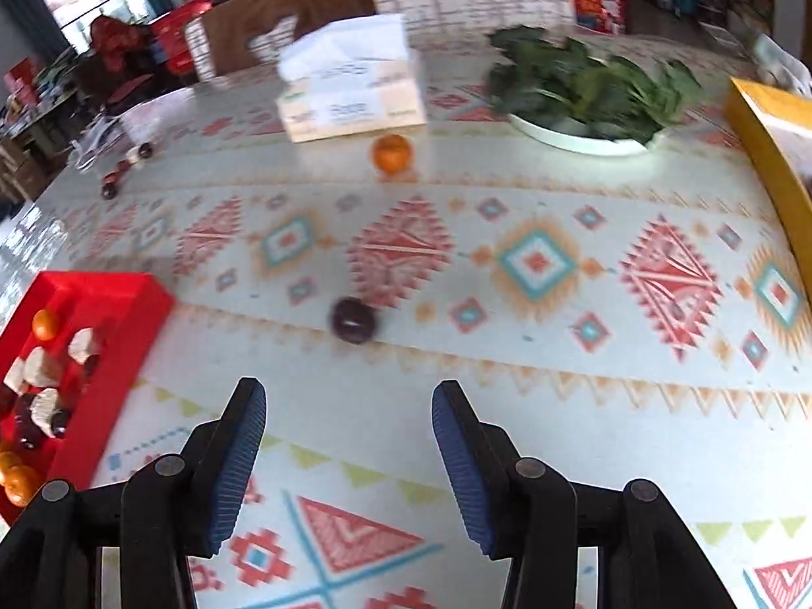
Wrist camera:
The dark fruit @ (354, 323) is the destination. Which way should the tray @ (138, 308) be pushed: left or right?

right

Is the dark fruit @ (354, 323) less than 55 mm in width? (yes/no)

yes

